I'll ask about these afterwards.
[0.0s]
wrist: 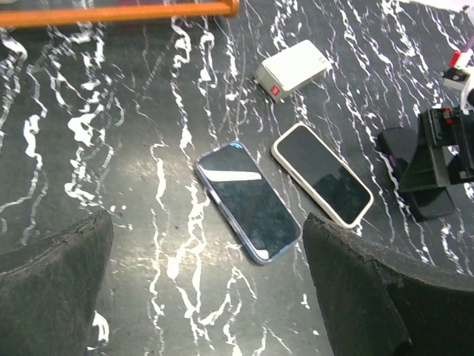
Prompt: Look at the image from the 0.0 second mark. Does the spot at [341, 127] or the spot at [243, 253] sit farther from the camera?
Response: The spot at [341, 127], it's more distant.

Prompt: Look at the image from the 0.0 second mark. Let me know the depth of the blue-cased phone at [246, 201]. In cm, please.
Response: It's roughly 38.8 centimeters from the lens.

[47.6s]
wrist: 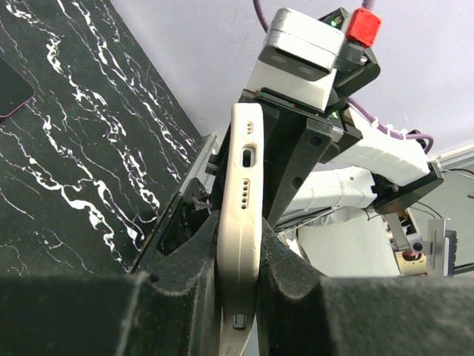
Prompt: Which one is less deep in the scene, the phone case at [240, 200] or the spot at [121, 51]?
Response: It looks like the phone case at [240, 200] is nearer.

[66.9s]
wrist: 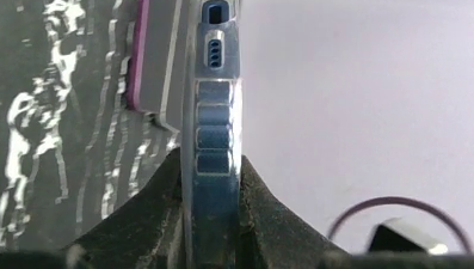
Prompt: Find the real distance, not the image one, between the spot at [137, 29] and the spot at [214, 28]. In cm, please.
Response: ~31.0 centimeters

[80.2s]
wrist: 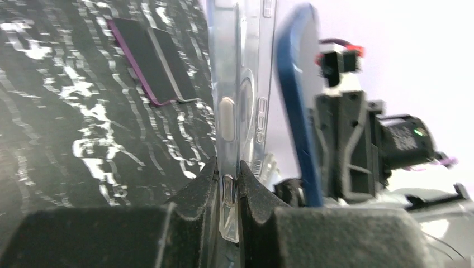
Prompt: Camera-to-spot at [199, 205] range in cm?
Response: Around 7.8 centimeters.

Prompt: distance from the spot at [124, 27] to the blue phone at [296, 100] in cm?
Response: That's roughly 37.8 centimeters.

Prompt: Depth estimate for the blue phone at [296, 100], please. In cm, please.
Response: It's 8.6 centimeters away.

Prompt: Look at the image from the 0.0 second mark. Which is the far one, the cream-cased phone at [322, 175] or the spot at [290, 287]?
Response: The cream-cased phone at [322, 175] is deeper.

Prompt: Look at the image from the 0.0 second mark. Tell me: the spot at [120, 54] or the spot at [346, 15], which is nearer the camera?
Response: That would be the spot at [120, 54].

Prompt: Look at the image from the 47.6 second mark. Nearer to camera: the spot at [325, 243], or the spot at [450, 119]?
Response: Looks like the spot at [450, 119].

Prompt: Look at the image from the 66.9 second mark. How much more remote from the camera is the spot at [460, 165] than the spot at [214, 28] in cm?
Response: Roughly 65.7 centimeters farther from the camera.

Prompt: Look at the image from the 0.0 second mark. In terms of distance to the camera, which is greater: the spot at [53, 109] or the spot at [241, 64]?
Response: The spot at [241, 64], I'd say.

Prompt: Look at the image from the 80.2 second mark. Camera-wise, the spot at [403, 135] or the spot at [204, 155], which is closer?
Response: The spot at [403, 135] is nearer.

